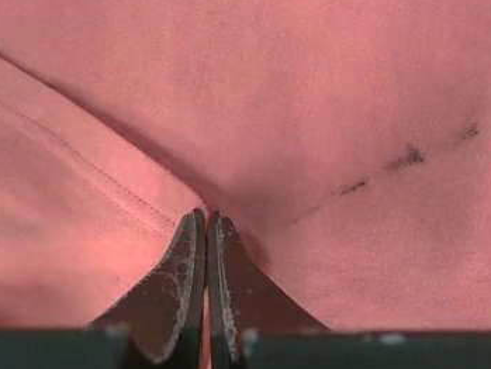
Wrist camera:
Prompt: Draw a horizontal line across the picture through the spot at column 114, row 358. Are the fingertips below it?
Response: no

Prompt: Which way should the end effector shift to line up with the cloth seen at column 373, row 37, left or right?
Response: right

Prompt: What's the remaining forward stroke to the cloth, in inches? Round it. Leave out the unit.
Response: 1

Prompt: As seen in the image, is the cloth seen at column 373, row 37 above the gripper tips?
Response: yes

